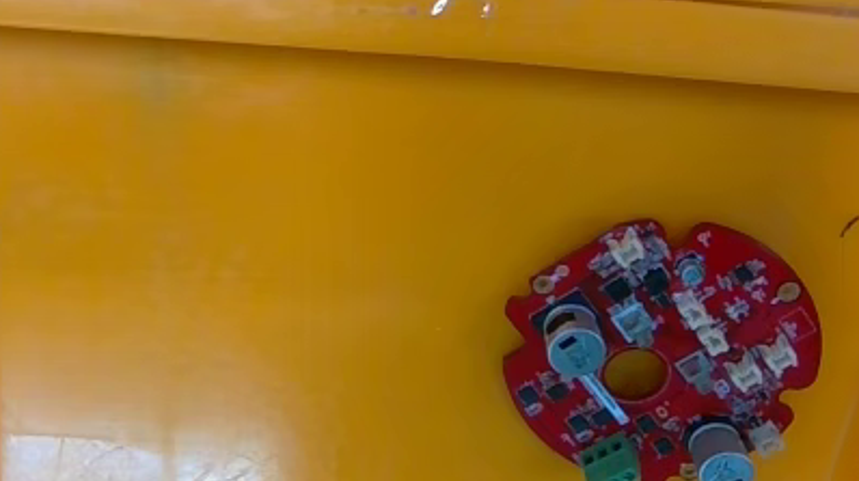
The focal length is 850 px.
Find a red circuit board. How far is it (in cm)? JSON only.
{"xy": [760, 333], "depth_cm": 24.6}
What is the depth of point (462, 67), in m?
0.232
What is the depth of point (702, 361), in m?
0.250
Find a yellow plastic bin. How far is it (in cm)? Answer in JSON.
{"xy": [225, 35], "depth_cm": 17.3}
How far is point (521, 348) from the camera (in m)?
0.258
